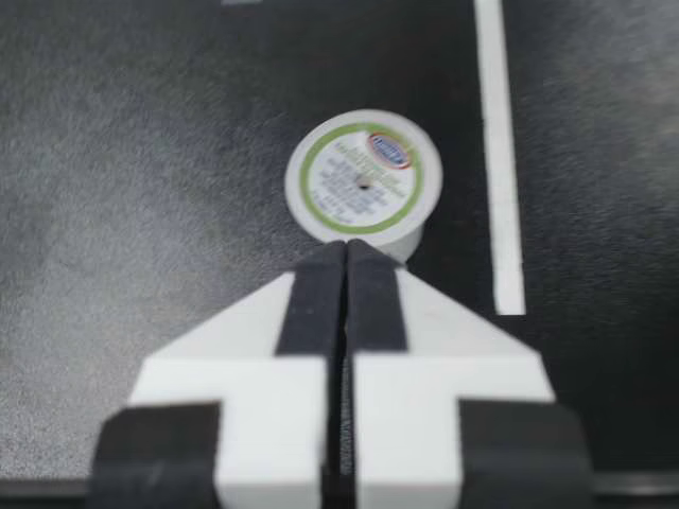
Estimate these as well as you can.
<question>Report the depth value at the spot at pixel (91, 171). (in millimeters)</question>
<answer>281</answer>
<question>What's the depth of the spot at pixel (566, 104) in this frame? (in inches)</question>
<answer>10.4</answer>
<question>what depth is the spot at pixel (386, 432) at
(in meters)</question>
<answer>0.063</answer>
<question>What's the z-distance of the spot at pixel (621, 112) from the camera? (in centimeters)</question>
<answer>26.0</answer>
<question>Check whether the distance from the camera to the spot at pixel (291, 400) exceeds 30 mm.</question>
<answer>Yes</answer>
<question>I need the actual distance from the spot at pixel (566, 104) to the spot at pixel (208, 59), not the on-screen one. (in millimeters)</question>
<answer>151</answer>
